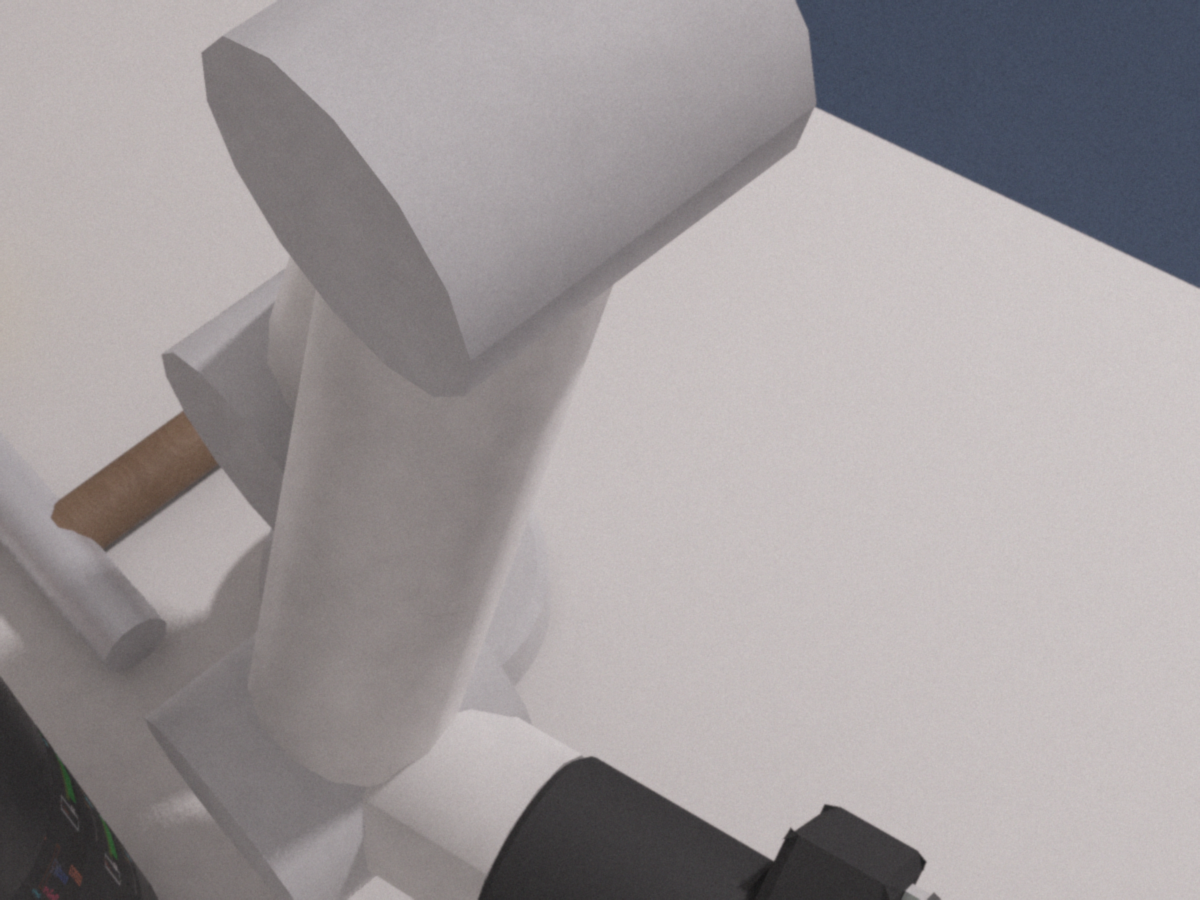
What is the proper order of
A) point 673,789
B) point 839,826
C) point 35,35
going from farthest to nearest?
point 35,35 > point 673,789 > point 839,826

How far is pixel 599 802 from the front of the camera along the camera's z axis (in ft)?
1.827

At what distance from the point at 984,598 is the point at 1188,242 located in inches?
45.50

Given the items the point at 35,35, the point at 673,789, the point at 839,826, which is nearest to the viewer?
the point at 839,826

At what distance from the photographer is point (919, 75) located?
1905mm

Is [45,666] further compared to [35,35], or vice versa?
[35,35]

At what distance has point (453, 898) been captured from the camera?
1.840 ft

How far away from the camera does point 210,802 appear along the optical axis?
590 mm

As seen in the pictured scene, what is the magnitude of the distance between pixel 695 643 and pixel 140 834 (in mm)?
212

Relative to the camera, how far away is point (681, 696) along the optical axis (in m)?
0.729

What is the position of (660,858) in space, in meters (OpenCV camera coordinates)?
(0.017, 0.112, 0.545)

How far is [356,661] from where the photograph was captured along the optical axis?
1.661ft

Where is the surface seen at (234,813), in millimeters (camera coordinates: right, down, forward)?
(-102, 102, 554)

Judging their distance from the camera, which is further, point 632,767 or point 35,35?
point 35,35

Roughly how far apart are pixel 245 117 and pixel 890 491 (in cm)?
44.1

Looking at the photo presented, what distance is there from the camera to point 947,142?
73.44 inches

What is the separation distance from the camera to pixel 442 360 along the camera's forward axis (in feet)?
1.212

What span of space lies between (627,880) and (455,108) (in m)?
0.270

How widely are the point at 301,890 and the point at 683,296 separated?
0.335m

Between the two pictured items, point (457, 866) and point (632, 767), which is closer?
point (457, 866)

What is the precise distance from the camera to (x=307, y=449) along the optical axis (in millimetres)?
456

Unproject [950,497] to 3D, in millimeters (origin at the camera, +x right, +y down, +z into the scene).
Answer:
(136, 18, 767)

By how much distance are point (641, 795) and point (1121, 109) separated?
1463 millimetres
